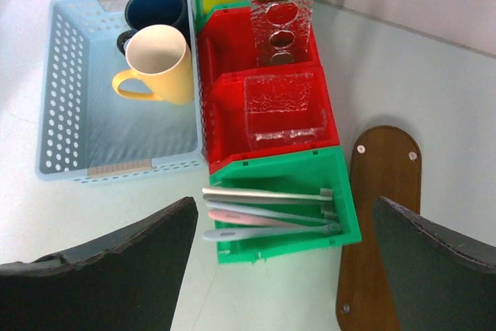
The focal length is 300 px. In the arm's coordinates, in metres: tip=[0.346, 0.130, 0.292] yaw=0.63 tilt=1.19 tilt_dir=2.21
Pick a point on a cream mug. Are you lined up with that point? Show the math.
Cream mug: at (158, 58)
Going straight down, the gripper lands at: (289, 237)
Offset right in the picture ~ -0.185 m
Offset up in the picture ~ 0.246 m
Picture right, in the arm's axes = (cos(yaw), sin(yaw)) = (cos(0.63), sin(0.63)) = (0.808, 0.589)
Picture up, in the arm's axes = (-sin(yaw), cos(yaw)) = (-0.589, 0.808)
Move = offset right * picture right + offset up * picture up = -0.185 * (0.808, 0.589) + 0.246 * (-0.589, 0.808) = (-0.294, 0.090) m
New position = tip + move = (0.346, 0.130) + (-0.294, 0.090) = (0.052, 0.220) m
Length of the move = sqrt((-0.294)**2 + 0.090**2) = 0.307 m
Lined up (within 0.02 m)? 0.307 >= 0.02, so no
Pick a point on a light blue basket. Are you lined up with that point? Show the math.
Light blue basket: at (114, 138)
Going straight down, the gripper lands at: (289, 237)
Offset right in the picture ~ -0.274 m
Offset up in the picture ~ 0.153 m
Picture right, in the arm's axes = (cos(yaw), sin(yaw)) = (cos(0.63), sin(0.63)) = (0.808, 0.589)
Picture up, in the arm's axes = (-sin(yaw), cos(yaw)) = (-0.589, 0.808)
Move = offset right * picture right + offset up * picture up = -0.274 * (0.808, 0.589) + 0.153 * (-0.589, 0.808) = (-0.312, -0.038) m
New position = tip + move = (0.346, 0.130) + (-0.312, -0.038) = (0.034, 0.092) m
Length of the move = sqrt((-0.312)**2 + (-0.038)**2) = 0.314 m
Lined up (within 0.02 m)? 0.314 >= 0.02, so no
